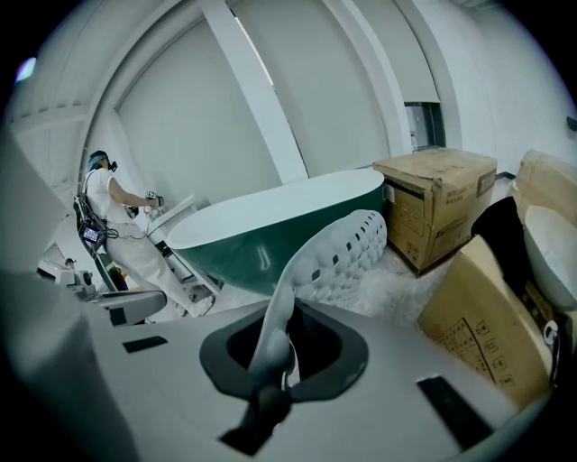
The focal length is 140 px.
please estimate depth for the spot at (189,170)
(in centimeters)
109.6 cm.
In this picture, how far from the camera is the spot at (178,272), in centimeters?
93.6 cm.
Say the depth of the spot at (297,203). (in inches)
37.2 in.
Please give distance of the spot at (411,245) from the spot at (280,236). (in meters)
0.666 m.
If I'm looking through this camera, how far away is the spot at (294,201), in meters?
0.951 m.
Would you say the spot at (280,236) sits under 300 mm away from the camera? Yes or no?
No.
